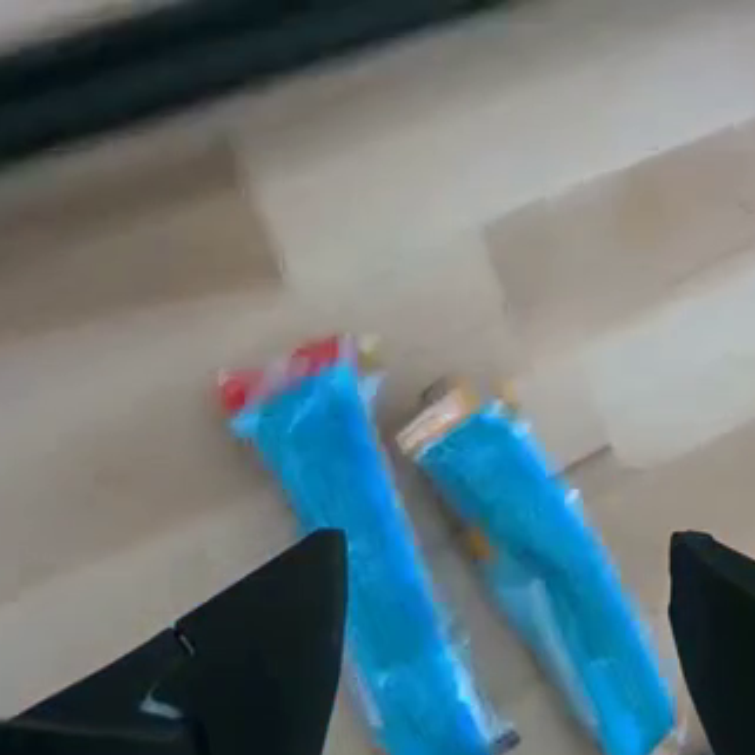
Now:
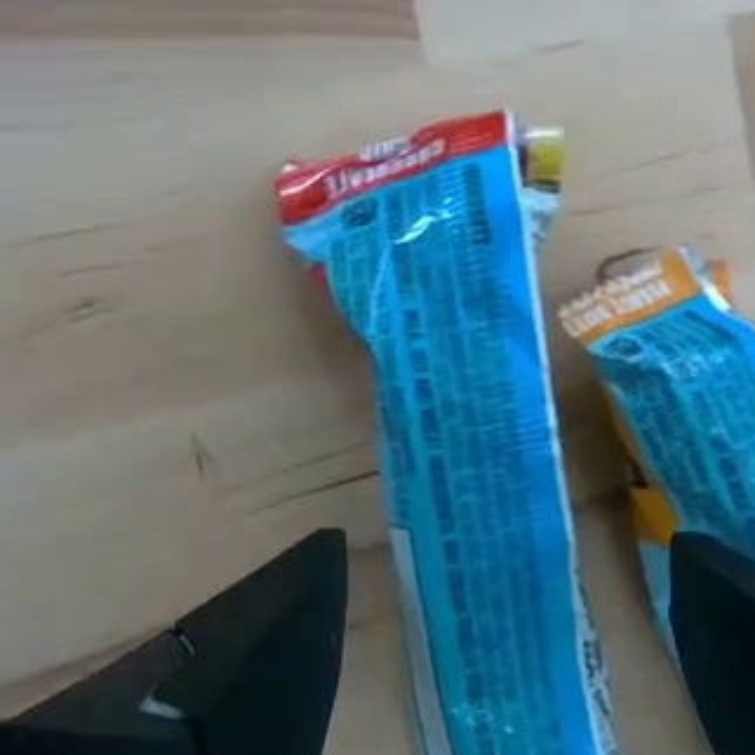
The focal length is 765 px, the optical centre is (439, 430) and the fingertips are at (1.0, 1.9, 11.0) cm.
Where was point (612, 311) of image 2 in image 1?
[428, 429]
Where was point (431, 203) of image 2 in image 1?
[309, 397]
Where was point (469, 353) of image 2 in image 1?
[342, 480]
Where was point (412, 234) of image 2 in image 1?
[300, 416]
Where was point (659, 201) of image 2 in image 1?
[453, 340]
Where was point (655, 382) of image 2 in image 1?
[455, 471]
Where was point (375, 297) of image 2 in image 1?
[284, 457]
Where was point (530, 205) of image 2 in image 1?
[365, 389]
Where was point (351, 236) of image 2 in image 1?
[265, 422]
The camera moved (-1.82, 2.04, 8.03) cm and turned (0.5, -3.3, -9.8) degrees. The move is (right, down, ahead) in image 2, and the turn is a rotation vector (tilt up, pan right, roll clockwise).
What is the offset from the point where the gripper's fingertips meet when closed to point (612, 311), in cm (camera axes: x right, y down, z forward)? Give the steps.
Match in image 1: (428, 429)
Lens distortion: small
With the camera's turn undone = (428, 429) rotated by (-0.5, 3.3, 9.8) degrees = (472, 438)
Parallax in x = 472 - 612 = -140 px
Pixels from centre = 472 - 439 = 33 px
Depth = (focal length × move right - pixels from centre × move ahead) / parallax = (765 × (-1.82) - 33 × 8.03) / (-140) = (-1392.3 - 264.99) / (-140) = -1657.29 / (-140) = 11.8 cm
Right of the camera = (x - centre x) × depth / focal length = (612 - 439) × 11.8 / 765 = 2.7 cm
Down from the camera = (y - centre y) × depth / focal length = (311 - 430) × 11.8 / 765 = -1.8 cm
Offset = (right, down, depth) - fingertips = (2.7, -1.8, 11.8) - (1.0, 1.9, 11.0) = (1.7, -3.7, 0.8) cm
Would the fingertips close on that exact spot? no
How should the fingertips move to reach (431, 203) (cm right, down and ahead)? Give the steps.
Match in image 1: (309, 397)
Lens distortion: small
With the camera's turn undone = (309, 397) rotated by (-0.5, 3.3, 9.8) degrees = (361, 386)
Parallax in y = 386 - 203 = 183 px
Pixels from centre = 386 - 430 = -44 px
Depth = (focal length × move down - pixels from centre × move ahead) / parallax = (765 × 2.04 - (-44) × 8.03) / 183 = (1560.6 - (-353.32)) / 183 = 1913.92 / 183 = 10.5 cm
Right of the camera = (x - centre x) × depth / focal length = (431 - 439) × 10.5 / 765 = -0.1 cm
Down from the camera = (y - centre y) × depth / focal length = (203 - 430) × 10.5 / 765 = -3.1 cm
Offset = (right, down, depth) - fingertips = (-0.1, -3.1, 10.5) - (1.0, 1.9, 11.0) = (-1.1, -5.0, -0.5) cm
Would the fingertips close on that exact spot? no
